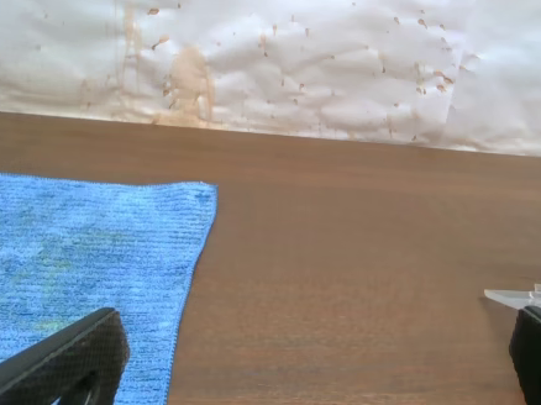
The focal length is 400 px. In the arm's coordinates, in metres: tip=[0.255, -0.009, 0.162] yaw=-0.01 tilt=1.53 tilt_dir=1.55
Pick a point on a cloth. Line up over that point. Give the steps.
Cloth: at (46, 268)
Going straight down, the gripper lands: below the image
Offset right in the image ≈ -0.205 m
Offset up in the image ≈ 0.169 m
Image right, in the arm's axes = (cos(yaw), sin(yaw)) = (cos(-0.01), sin(-0.01)) = (1.000, -0.010)
Image up, in the arm's axes = (-sin(yaw), cos(yaw)) = (0.010, 1.000)
Move = offset right × image right + offset up × image up = -0.205 × (1.000, -0.010) + 0.169 × (0.010, 1.000) = (-0.203, 0.171) m
New position = tip + move = (0.255, -0.009) + (-0.203, 0.171) = (0.052, 0.162) m
Length of the move = √((-0.203)² + 0.171²) = 0.265 m
Lined up before the move (within 0.02 m)? 0.265 ≥ 0.02, so no
